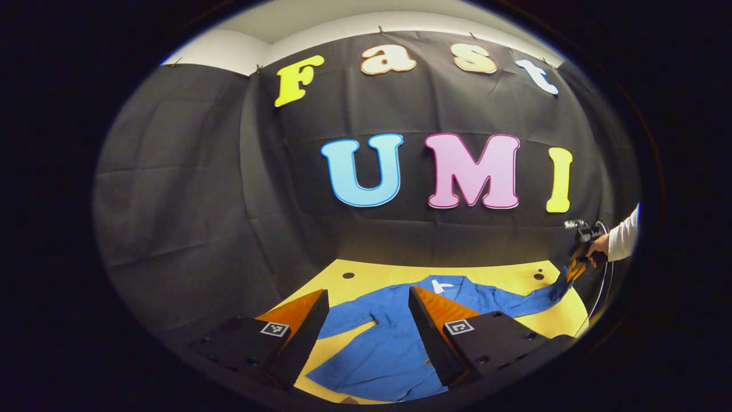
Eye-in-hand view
Pixel [247, 106]: how much farther than pixel [392, 286]?
11.9 cm
Pixel [414, 285]: how much farther than pixel [494, 156]?
11.9 cm
Pixel [405, 189]: how much farther than pixel [446, 179]?
9.2 cm
Tell me the distance between the camera and pixel [229, 160].
71.8 cm
Estimate the real-world distance between pixel [446, 179] and pixel [494, 156].
20.8 cm
If I drew a straight line from pixel [392, 286] to pixel [405, 189], how long would it be?
41.5 cm
What is the direct line distance between pixel [247, 106] and pixel [414, 285]?
135.3 cm
